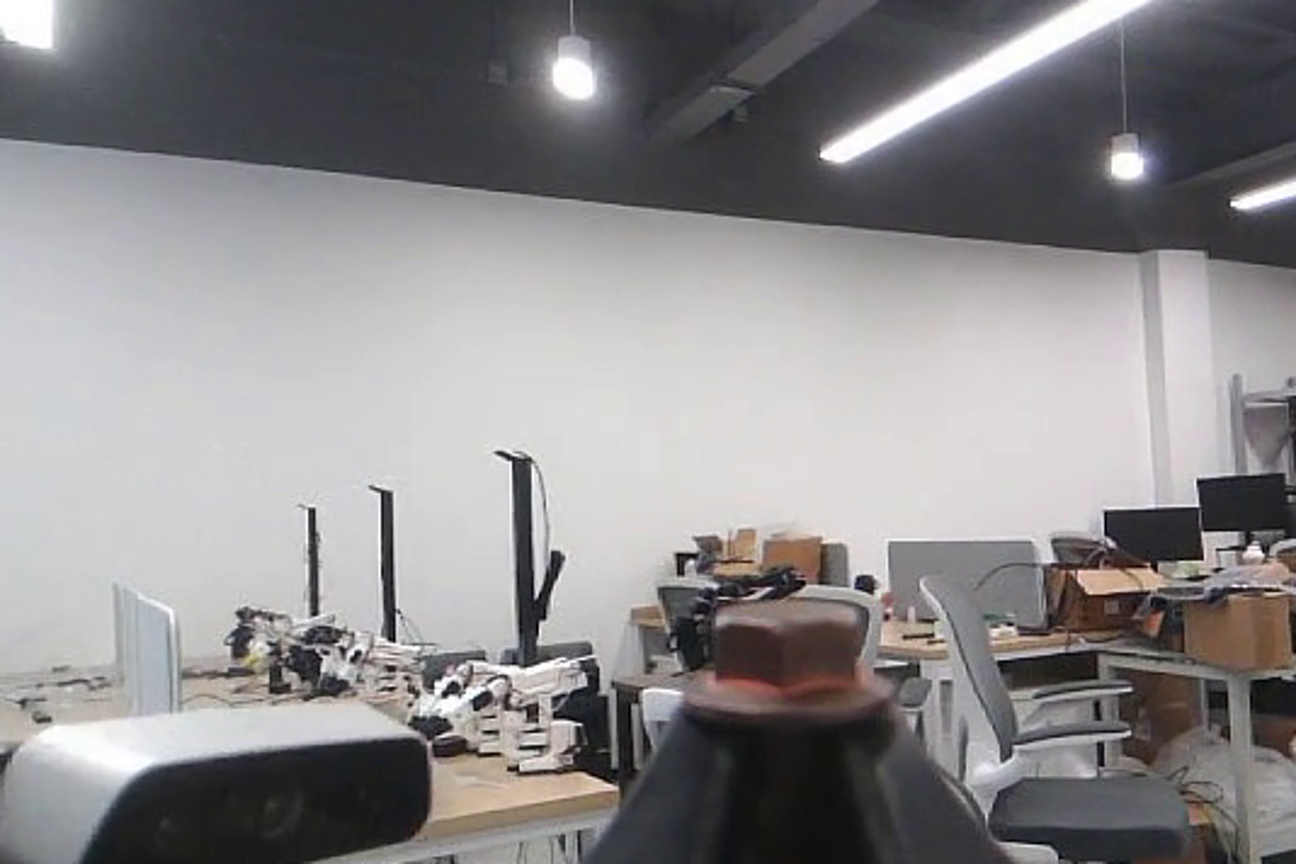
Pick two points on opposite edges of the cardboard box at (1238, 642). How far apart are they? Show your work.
Actual size: about 20.6 cm
Edge pixels: (1238, 595), (1238, 668)
Size in the image = 668 - 595 = 73 px
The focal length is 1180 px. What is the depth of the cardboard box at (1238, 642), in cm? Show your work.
Depth = focal length * actual size / size in the image = 1180 * 20.6 / 73 = 333.0 cm
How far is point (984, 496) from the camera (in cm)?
614.4
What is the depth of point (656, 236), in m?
5.384
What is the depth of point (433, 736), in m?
2.203
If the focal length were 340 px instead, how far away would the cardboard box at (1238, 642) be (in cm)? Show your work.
Depth = focal length * actual size / size in the image = 340 * 20.6 / 73 = 95.9 cm
